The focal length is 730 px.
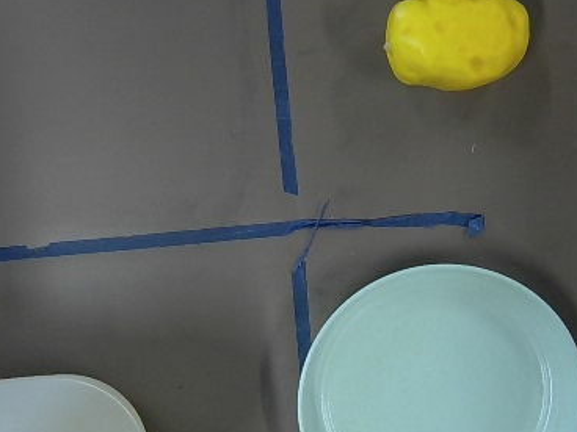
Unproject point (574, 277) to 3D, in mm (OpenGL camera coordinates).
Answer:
(200, -43, -509)

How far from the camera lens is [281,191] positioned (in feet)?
1.662

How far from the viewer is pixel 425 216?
50.7 centimetres

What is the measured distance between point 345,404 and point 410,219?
0.450 ft

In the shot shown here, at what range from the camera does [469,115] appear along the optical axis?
0.499m

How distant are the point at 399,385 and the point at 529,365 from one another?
3.59 inches

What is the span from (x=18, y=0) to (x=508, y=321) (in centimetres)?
39.9

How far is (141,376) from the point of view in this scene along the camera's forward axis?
522 mm

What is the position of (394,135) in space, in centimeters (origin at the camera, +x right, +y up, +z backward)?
(7.2, 5.5, -50.1)

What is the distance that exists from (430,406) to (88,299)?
0.830 ft

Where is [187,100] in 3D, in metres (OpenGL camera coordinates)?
(-0.069, 0.079, -0.501)

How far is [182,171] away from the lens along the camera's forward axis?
506 mm

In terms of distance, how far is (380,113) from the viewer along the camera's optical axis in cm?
50.0

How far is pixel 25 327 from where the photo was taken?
52.0cm

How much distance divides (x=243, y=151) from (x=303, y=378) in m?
0.161

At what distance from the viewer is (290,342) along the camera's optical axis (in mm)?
518

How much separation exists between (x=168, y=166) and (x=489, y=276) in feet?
0.759

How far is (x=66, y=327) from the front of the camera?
0.519 metres
